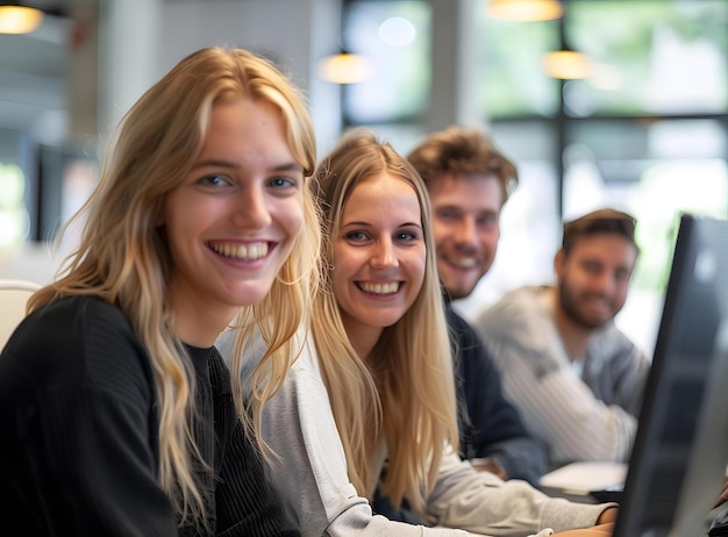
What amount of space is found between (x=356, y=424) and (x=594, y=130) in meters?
6.80

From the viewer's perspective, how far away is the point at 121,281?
1196 millimetres

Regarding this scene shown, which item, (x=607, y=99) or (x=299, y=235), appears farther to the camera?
(x=607, y=99)

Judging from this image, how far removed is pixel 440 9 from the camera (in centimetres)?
774

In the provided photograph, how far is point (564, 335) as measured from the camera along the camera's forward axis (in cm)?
310

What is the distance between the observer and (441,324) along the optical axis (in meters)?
1.88

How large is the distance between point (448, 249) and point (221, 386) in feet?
4.52

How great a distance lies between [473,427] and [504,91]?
20.5 feet

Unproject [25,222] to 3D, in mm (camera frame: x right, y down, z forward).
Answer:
(-2373, -322, 7383)

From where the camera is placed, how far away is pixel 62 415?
107 centimetres

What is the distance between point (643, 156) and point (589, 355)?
5248 mm

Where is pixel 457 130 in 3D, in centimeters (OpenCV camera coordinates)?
(24, -36, 276)

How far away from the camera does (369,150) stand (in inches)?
71.8

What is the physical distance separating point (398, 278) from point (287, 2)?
24.0 feet

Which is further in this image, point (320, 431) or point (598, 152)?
point (598, 152)

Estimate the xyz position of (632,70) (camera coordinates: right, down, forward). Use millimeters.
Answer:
(2049, -1516, 8062)

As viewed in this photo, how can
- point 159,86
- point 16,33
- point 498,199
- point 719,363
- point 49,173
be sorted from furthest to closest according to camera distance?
1. point 16,33
2. point 49,173
3. point 498,199
4. point 159,86
5. point 719,363

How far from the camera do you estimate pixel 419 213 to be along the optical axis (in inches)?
70.7

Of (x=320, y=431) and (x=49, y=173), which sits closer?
(x=320, y=431)

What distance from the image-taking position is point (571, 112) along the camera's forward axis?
26.7ft

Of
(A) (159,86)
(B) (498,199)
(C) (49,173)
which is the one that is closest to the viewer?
(A) (159,86)

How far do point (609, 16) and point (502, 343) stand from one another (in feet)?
18.9

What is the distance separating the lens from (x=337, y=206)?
1757mm
